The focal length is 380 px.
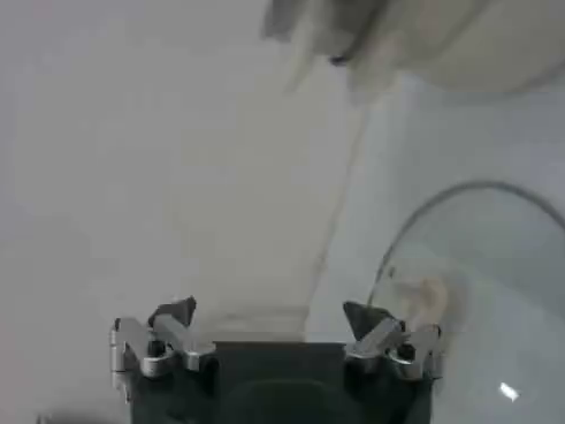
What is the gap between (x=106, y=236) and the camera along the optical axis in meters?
0.657

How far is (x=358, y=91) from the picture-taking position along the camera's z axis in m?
0.315

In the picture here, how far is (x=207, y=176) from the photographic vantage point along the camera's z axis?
2.170ft

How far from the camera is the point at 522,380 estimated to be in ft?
0.900

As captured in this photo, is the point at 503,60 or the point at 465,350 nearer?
the point at 503,60

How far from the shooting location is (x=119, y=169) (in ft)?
2.093

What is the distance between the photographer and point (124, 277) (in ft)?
2.213

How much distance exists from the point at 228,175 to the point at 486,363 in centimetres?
47.6

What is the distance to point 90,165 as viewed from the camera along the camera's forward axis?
0.630 metres

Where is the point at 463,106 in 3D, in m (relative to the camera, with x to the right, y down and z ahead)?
(0.183, -0.107, 0.401)

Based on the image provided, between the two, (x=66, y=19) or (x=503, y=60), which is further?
(x=66, y=19)

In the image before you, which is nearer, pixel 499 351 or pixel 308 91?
pixel 499 351

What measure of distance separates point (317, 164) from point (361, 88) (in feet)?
1.236

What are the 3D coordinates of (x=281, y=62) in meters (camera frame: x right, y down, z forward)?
(-0.003, -0.251, 0.639)

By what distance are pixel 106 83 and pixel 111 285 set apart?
1.166 ft

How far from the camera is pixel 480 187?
351 mm

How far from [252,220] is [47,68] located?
0.426 meters
